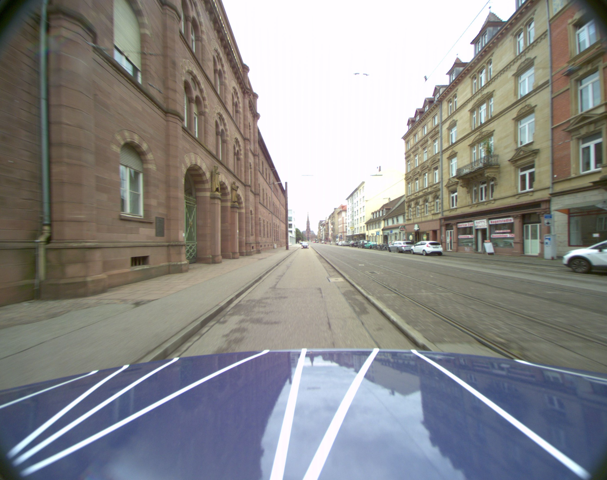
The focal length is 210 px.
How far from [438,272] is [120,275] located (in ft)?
40.8

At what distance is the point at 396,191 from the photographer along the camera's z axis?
59.0 metres

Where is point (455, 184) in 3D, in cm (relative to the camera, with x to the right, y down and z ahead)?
(1654, -635, 2340)

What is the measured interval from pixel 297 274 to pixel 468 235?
802 inches

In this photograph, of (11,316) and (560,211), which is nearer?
(11,316)

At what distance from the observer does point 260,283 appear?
892 centimetres

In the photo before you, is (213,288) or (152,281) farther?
(152,281)

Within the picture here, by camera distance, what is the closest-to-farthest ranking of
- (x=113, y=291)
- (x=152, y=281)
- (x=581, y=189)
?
(x=113, y=291)
(x=152, y=281)
(x=581, y=189)

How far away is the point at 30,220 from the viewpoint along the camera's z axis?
5.37 meters

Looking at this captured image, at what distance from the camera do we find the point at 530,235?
52.1 ft

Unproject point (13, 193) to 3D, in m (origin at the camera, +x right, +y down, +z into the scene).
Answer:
(-6.91, -1.16, 5.06)

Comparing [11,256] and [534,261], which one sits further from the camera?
[534,261]

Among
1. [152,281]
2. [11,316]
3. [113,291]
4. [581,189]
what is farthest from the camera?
[581,189]

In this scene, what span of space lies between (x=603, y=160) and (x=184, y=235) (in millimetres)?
22813

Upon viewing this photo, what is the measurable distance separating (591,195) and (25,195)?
24338 mm

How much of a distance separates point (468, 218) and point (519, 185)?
17.4 ft

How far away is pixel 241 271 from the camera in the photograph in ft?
38.1

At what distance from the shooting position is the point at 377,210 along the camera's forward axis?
5914cm

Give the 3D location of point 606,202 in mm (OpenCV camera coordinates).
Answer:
(16290, -2138, 11497)

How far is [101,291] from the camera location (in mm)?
5944

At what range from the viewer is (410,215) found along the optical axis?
3429cm

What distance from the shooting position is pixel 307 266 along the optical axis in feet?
45.1

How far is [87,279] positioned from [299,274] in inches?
313
